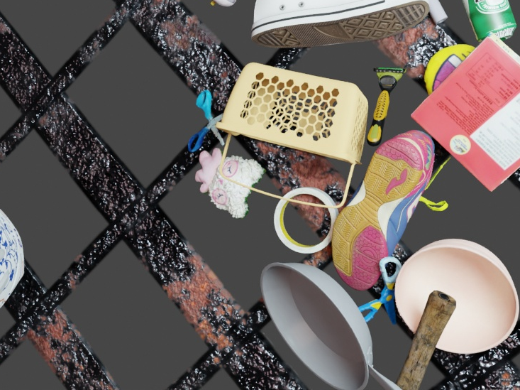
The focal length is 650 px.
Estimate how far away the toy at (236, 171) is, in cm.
96.6
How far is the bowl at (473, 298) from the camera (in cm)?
83.9
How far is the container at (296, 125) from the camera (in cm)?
88.4
